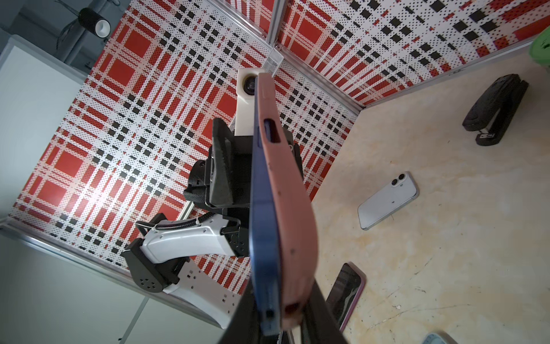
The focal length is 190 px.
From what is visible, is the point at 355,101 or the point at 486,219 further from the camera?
the point at 355,101

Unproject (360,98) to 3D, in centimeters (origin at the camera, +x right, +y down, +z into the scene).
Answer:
(34.3, -27.0, 80.7)

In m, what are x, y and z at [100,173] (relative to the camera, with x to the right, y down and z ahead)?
(-0.655, 0.021, 0.709)

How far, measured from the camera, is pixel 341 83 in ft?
2.575

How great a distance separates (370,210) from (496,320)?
25.5 cm

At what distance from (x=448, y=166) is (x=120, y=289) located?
1.114 metres

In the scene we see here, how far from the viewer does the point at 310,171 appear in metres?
0.852

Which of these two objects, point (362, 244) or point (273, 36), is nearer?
point (362, 244)

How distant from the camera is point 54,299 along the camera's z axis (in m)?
0.720

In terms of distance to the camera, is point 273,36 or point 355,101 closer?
point 273,36

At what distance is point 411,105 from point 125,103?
3.112 feet

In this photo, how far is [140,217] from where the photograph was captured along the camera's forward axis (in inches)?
29.20

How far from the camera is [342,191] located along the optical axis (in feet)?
2.042

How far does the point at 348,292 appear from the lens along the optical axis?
1.310ft

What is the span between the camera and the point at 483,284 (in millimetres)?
236

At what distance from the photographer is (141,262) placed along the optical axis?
34.7cm

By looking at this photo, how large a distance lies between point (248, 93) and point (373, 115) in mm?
614

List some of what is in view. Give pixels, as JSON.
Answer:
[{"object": "pink case", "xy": [293, 214]}, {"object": "blue phone", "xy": [265, 226]}]
